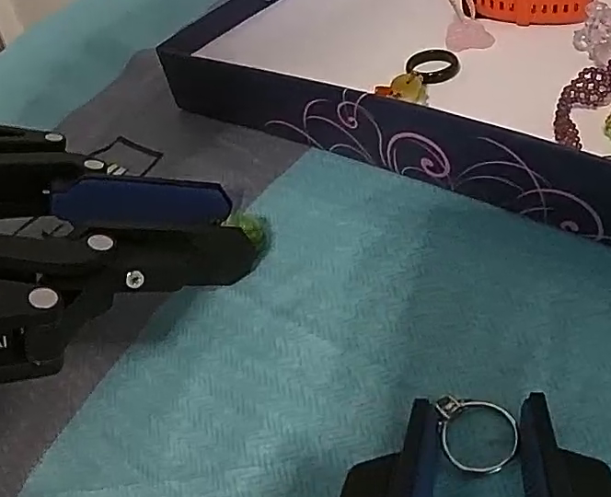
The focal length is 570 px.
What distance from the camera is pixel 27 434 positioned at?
0.158 metres

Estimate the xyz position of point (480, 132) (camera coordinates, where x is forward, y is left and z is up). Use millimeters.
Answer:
(147, -47, 32)

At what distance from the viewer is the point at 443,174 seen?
171 millimetres

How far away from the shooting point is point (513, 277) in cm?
14.6

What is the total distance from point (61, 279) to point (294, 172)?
99 millimetres

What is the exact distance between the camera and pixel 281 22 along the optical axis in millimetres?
279

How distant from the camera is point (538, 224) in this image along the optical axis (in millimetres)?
156

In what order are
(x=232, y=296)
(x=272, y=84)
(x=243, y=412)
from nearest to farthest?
(x=243, y=412)
(x=232, y=296)
(x=272, y=84)

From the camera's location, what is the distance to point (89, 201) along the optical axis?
0.170 m

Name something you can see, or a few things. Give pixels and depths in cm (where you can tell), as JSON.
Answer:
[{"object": "green-stone ring", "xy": [248, 228]}, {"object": "navy tray", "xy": [564, 208], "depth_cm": 14.4}, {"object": "teal cloth", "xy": [288, 378], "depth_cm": 14.6}, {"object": "silver ring", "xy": [478, 440]}]

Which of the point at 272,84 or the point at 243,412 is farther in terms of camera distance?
the point at 272,84

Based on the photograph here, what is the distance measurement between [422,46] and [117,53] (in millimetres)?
208

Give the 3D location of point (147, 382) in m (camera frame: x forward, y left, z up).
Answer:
(0.159, 0.048, -0.038)

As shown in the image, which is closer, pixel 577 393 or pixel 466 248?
pixel 577 393

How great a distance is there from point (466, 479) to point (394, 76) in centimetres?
16.8

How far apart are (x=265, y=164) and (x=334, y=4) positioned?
0.441 feet

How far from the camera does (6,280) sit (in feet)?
0.379

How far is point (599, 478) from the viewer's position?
8.2 centimetres
